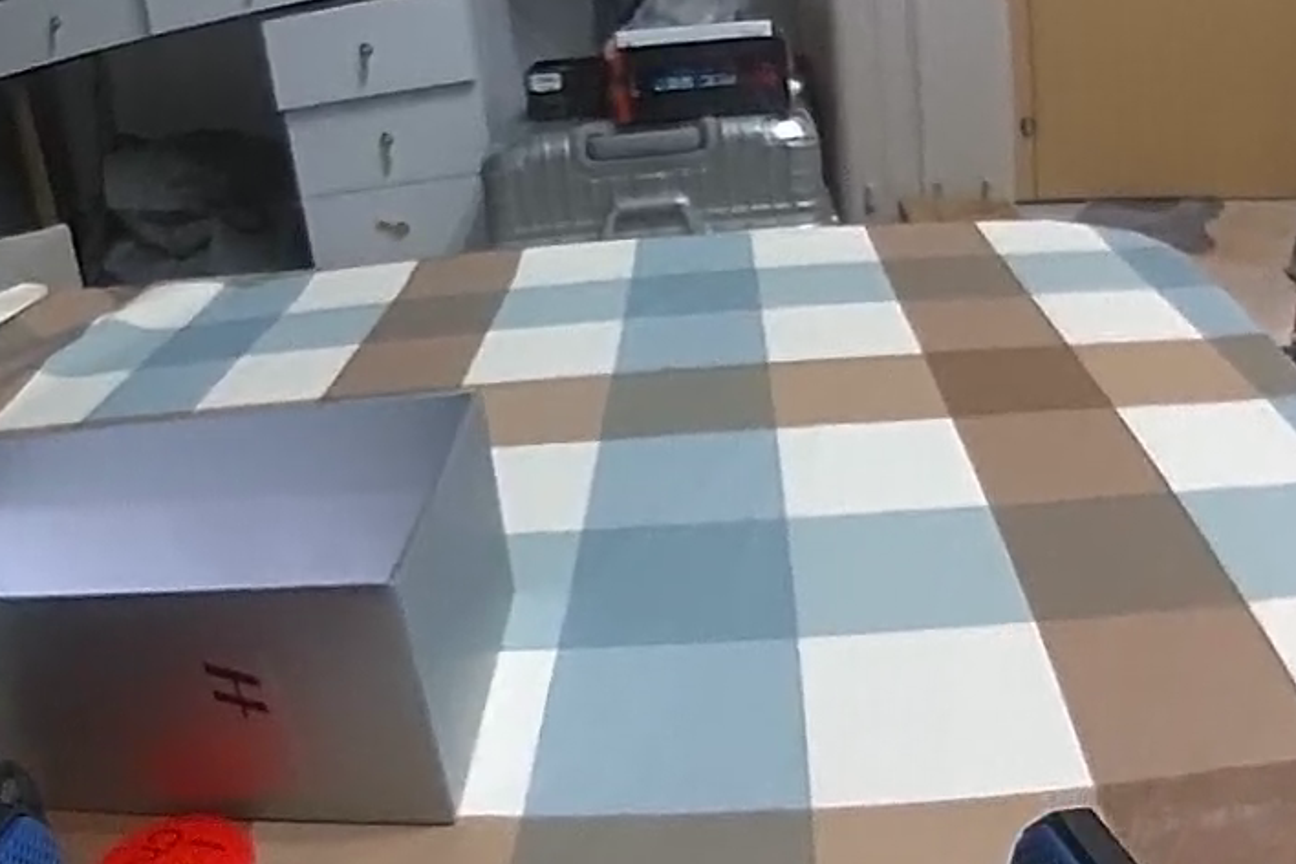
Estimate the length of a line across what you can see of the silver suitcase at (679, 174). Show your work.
True span ≈ 45.7 cm
Opposite edges: (486, 189), (820, 164)
Span in the image = √((820 − 486)² + (189 − 164)²) = 335 px
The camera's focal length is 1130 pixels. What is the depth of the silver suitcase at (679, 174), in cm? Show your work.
Distance from the camera = focal length × true span / span in the image = 1130 × 45.7 / 335 = 154.2 cm
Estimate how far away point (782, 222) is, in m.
1.48
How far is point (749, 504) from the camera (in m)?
0.35
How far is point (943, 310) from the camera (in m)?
0.47
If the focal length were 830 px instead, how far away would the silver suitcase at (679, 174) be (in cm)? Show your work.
Distance from the camera = focal length × true span / span in the image = 830 × 45.7 / 335 = 113.2 cm
